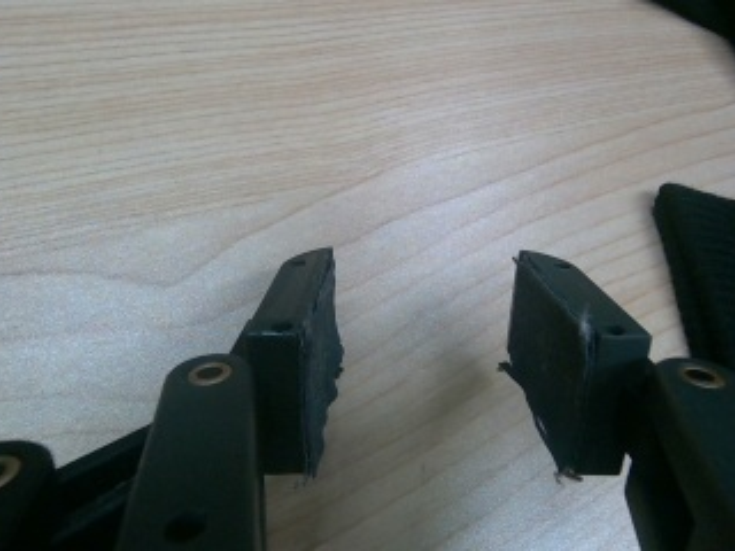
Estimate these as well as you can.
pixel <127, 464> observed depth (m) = 0.064
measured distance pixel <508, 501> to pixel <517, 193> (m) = 0.079
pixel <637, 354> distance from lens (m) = 0.069
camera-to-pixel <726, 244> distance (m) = 0.139
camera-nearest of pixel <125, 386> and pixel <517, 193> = pixel <125, 386>
